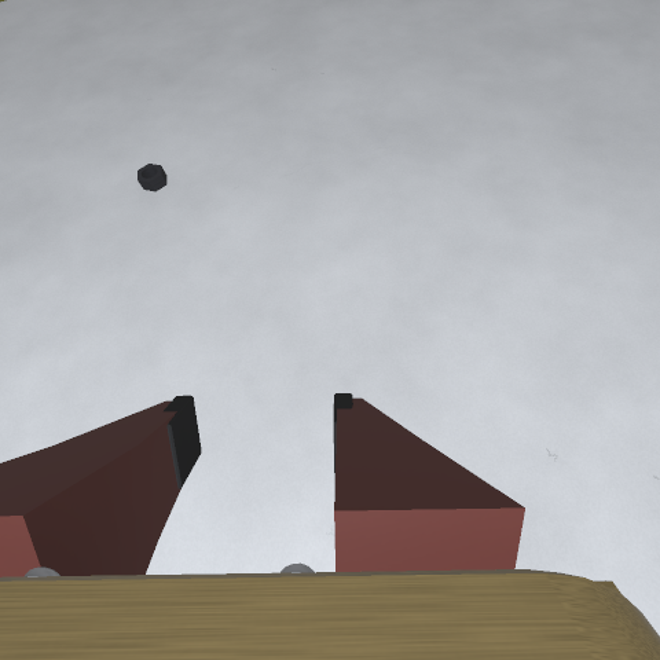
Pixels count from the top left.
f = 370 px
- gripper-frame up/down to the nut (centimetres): up 8.1
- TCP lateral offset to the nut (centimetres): left 8.0
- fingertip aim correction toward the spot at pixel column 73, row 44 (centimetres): left 17.2, up 17.8
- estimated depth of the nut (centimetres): 20.2
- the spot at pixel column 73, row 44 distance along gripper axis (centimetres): 22.4
